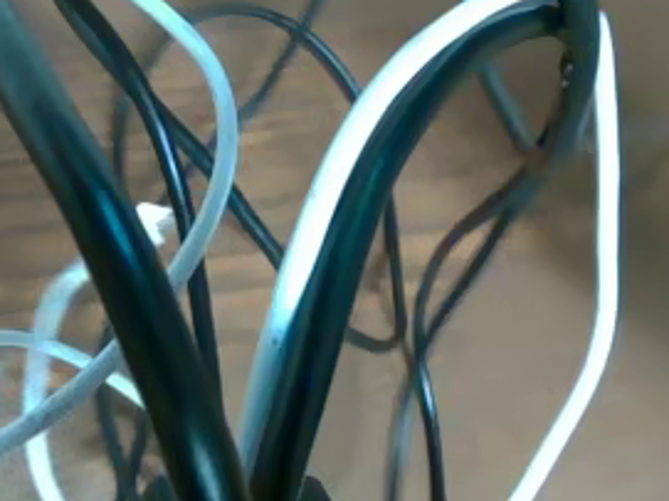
Work out how far the surface at (x=70, y=183) is from the camera's viewpoint. Answer: 2.7 inches
Work out how far the surface at (x=137, y=492) is from the camera's viewpoint. Answer: 10.9 inches
Work out how far the surface at (x=650, y=462) is from the camera's viewpoint. Answer: 15.2 inches
